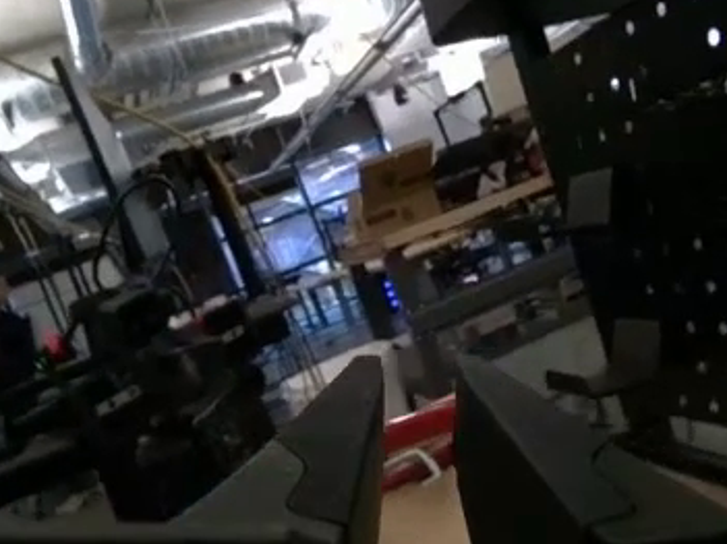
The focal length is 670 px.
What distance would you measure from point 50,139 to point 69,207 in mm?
486

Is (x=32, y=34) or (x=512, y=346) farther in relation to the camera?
(x=32, y=34)

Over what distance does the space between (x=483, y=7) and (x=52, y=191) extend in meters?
4.525

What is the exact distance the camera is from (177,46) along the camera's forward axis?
4.085 metres

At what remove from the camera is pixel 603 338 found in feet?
2.014

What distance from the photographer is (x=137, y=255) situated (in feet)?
3.508

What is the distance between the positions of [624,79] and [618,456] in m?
0.477

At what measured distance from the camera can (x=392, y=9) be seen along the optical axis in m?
4.437

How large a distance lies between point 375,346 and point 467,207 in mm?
652

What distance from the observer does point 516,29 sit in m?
0.554

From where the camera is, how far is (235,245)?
1.516 metres

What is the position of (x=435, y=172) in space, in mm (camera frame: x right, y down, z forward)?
(280, -386, 2625)

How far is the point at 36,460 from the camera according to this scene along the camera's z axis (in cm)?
109.0

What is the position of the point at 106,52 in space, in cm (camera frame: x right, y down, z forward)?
(-146.8, -125.4, 380.5)

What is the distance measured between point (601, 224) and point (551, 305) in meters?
2.542

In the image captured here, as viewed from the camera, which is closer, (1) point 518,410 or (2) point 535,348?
(1) point 518,410

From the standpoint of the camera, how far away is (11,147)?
3974mm

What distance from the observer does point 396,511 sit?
2.231 ft

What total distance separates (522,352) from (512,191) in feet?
2.244

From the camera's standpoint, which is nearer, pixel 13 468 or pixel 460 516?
pixel 460 516

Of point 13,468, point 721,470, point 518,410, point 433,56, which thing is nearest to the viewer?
point 518,410

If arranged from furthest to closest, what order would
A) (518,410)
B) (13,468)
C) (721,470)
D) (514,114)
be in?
(514,114) → (13,468) → (721,470) → (518,410)

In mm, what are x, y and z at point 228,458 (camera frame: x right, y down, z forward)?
(-149, 206, 749)
